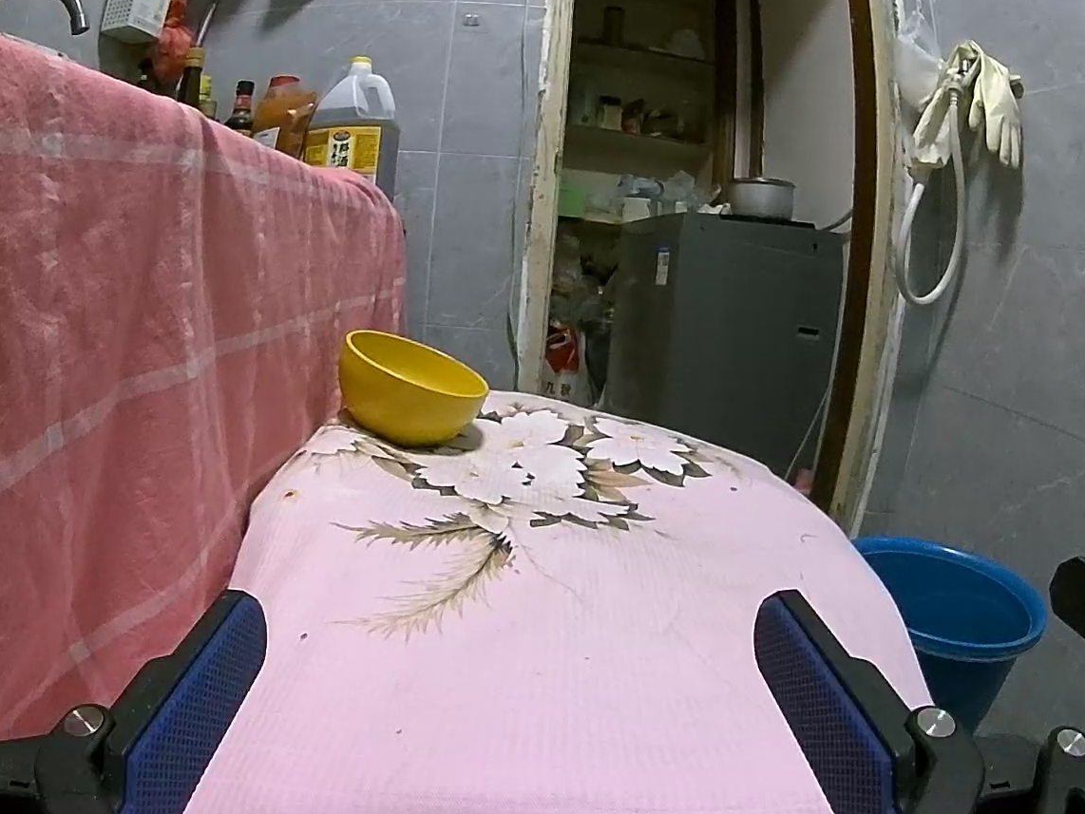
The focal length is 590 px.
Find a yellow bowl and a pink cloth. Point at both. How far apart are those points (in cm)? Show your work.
Yellow bowl: at (408, 391), depth ~ 45.8 cm
Pink cloth: at (44, 318), depth ~ 15.2 cm
Difference across the image ~ 8.3 cm
Depth difference = 45.8 - 15.2 = 30.6 cm
Total distance = sqrt(difference across the image**2 + depth difference**2) = sqrt(8.3**2 + 30.6**2) = 31.7 cm
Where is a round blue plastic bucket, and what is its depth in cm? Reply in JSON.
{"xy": [967, 610], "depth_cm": 50.8}
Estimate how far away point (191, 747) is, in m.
0.074
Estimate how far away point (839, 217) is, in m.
1.355
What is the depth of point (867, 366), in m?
1.021
